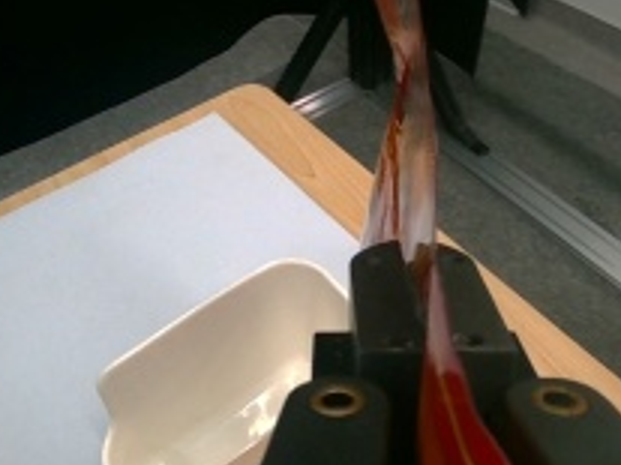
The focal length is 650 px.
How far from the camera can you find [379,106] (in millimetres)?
1558

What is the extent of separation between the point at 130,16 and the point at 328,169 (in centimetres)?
100.3

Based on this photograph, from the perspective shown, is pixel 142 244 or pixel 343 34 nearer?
pixel 142 244

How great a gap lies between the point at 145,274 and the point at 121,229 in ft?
0.162

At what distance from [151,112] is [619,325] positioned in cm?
110.3

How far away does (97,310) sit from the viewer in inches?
17.54

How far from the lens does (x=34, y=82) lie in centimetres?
137.2

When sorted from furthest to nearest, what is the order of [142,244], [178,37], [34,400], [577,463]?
[178,37]
[142,244]
[34,400]
[577,463]

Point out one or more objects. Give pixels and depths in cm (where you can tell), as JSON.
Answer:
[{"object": "tub", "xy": [163, 385], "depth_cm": 33.8}, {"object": "bag", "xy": [409, 91]}]

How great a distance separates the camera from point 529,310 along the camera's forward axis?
43.6cm

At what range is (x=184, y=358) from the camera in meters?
0.338

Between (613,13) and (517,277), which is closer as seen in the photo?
(517,277)

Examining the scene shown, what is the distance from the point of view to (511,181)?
136.7 cm

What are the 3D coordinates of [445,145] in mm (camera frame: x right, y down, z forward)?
(302, -193, 1445)

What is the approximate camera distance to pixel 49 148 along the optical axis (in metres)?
1.501

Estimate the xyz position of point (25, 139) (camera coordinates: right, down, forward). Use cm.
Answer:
(-61.5, -20.0, 145.8)

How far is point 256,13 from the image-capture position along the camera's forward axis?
155.2 centimetres

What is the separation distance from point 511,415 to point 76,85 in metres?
1.496
